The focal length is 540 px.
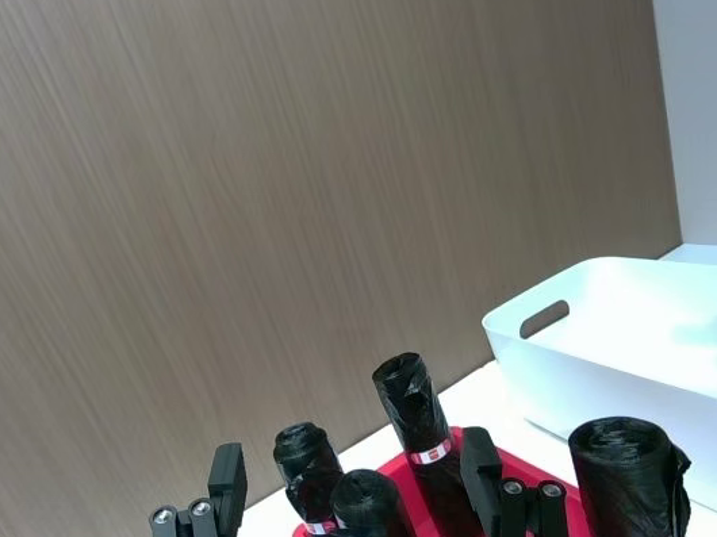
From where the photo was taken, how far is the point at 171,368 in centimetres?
52.1

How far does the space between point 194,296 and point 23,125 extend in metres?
0.21

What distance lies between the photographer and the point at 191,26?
0.50 metres

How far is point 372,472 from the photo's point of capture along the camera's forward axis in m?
0.31

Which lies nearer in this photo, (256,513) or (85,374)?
(85,374)

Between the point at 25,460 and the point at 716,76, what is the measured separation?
37.90 inches

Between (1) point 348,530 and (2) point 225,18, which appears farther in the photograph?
(2) point 225,18

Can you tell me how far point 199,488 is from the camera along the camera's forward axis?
546mm

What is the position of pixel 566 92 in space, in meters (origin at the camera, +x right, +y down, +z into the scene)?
(0.280, -0.238, 0.738)

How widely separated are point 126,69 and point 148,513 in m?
0.43

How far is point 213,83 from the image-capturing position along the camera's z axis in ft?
1.69

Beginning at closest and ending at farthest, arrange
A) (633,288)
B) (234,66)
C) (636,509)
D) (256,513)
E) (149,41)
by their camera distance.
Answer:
1. (636,509)
2. (149,41)
3. (234,66)
4. (256,513)
5. (633,288)

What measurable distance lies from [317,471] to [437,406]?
11.4 centimetres

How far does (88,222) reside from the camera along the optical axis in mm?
472

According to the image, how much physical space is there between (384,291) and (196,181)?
0.25m

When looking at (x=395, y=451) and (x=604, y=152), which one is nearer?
(x=395, y=451)

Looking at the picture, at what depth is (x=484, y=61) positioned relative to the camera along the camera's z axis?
66.7cm

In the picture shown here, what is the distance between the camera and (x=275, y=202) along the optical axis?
55.6 cm

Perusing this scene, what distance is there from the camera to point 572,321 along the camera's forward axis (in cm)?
64.1

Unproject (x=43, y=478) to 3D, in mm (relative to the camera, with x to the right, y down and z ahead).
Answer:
(-292, 195, 473)

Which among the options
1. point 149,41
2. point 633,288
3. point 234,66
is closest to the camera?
point 149,41

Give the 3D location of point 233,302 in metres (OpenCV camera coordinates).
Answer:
(-0.130, 0.035, 0.545)

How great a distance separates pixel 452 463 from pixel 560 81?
0.54 metres
